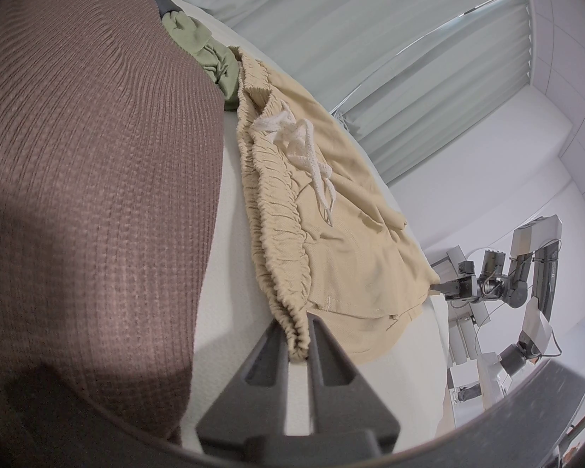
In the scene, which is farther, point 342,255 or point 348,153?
point 348,153

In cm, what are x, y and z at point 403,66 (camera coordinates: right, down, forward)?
(77.0, -113.8, 83.1)

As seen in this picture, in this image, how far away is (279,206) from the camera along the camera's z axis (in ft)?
0.329

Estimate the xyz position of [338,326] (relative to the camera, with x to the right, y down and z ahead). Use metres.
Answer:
(0.026, 0.053, 0.098)

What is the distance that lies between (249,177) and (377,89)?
4.951 feet

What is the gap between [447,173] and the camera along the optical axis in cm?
163.0

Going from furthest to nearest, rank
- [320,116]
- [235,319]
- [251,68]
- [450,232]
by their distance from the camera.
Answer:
[450,232] > [320,116] > [251,68] > [235,319]

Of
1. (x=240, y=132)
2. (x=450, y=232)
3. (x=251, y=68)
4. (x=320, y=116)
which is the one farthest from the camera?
(x=450, y=232)

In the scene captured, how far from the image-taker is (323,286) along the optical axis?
0.327ft

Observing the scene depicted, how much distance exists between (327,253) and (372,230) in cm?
14.3

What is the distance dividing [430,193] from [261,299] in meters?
2.400

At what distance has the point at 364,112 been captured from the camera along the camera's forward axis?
1.167 m

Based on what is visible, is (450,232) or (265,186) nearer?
(265,186)

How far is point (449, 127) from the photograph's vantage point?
1333mm

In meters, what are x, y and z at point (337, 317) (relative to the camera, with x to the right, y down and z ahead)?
(0.025, 0.048, 0.099)

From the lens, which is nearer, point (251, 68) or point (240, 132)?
point (240, 132)

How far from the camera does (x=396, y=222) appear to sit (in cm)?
29.1

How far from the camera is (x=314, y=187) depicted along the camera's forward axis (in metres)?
0.139

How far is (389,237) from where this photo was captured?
10.92 inches

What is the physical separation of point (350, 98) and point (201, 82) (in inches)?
55.31

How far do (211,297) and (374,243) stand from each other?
0.197m

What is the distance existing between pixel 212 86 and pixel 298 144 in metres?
0.078

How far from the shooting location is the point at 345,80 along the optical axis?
945mm
